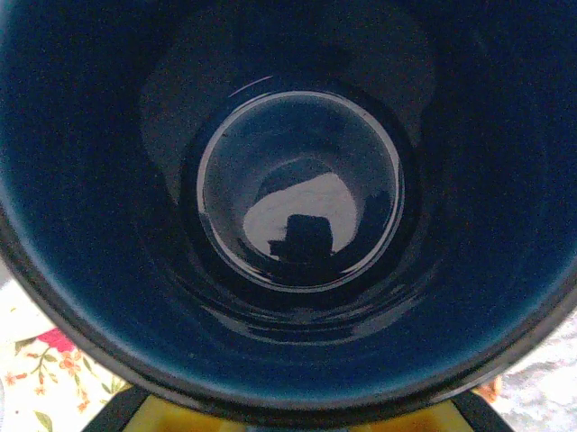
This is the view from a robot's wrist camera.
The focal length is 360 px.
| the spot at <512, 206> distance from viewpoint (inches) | 2.7 |
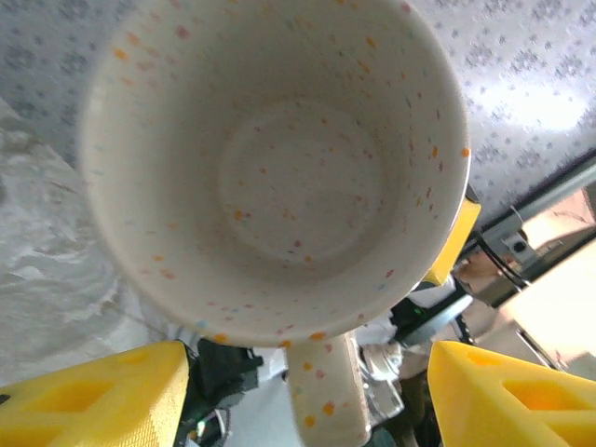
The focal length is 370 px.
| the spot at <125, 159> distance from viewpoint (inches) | 3.8 |
